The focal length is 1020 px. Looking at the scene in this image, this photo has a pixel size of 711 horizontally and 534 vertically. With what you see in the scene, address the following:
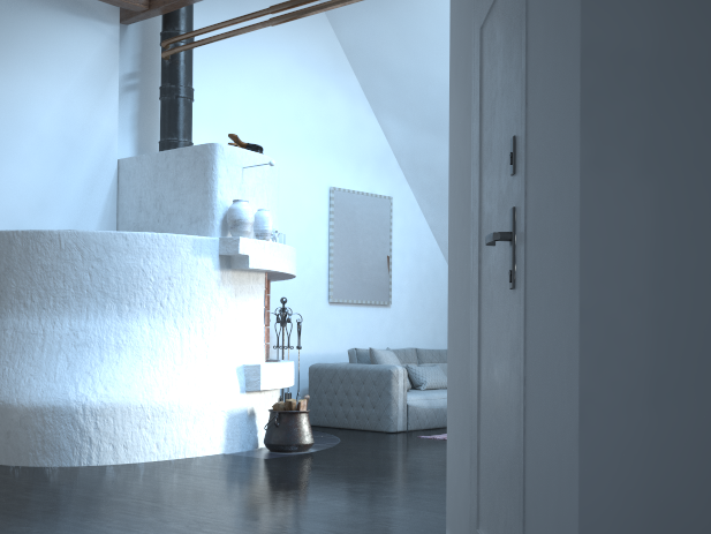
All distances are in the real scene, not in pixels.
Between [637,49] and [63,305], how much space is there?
583cm

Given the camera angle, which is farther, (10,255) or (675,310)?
(10,255)

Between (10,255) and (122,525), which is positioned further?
(10,255)

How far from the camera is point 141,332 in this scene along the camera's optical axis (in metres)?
7.17

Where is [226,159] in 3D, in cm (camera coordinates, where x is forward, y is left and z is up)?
(776, 97, 80)

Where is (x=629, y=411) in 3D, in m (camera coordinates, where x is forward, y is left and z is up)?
(1.90, -0.51, -0.27)

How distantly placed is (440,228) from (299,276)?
2216 millimetres

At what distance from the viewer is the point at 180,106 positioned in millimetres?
8582

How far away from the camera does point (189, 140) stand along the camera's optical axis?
8.63 m

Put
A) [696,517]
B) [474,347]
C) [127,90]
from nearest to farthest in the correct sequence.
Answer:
[696,517]
[474,347]
[127,90]

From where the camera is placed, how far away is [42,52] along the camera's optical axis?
7.99 m

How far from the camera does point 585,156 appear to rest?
1994 mm

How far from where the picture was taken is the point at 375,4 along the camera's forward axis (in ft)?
33.5

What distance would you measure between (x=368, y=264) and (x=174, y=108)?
10.3ft

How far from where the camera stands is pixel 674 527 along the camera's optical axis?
1822mm

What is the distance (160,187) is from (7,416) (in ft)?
7.34

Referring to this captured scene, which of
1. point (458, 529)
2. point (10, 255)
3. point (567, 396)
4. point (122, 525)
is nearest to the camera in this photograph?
point (567, 396)

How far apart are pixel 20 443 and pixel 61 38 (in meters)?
3.28

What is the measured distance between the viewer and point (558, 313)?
7.11 ft

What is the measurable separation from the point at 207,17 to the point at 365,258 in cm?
299

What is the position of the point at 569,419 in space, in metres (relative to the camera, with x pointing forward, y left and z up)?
(2.04, -0.43, -0.31)

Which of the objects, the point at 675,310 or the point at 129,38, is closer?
the point at 675,310

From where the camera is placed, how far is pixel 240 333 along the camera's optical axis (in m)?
7.76
